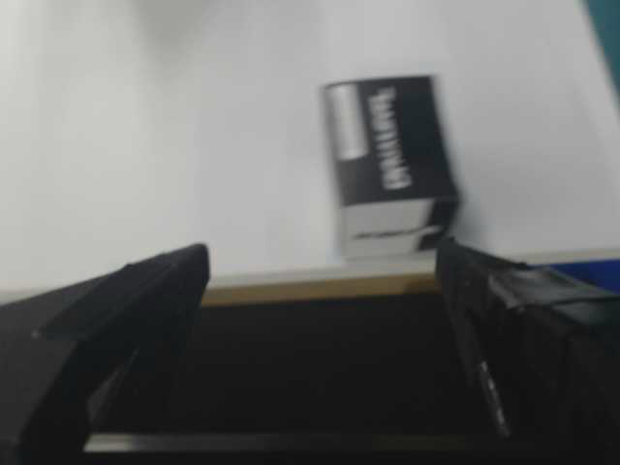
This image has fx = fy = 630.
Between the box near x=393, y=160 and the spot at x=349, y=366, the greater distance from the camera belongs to the spot at x=349, y=366.
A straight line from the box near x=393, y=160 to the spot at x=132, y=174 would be 13.8 centimeters long.
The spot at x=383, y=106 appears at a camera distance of 25.9 centimeters.
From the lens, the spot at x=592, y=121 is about 32.2 centimeters away.
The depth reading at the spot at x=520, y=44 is 34.2 centimeters.
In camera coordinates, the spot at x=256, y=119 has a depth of 32.5 centimeters.
